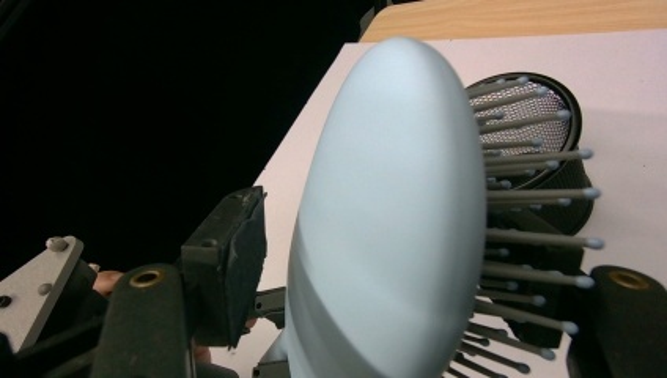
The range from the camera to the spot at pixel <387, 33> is 531 mm.
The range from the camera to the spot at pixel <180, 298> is 62 mm.
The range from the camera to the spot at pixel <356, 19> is 1429 mm.
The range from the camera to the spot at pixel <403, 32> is 507 mm.
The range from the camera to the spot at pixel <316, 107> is 522 mm.
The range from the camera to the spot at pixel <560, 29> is 344 mm.
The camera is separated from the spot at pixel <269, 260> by 429 mm.
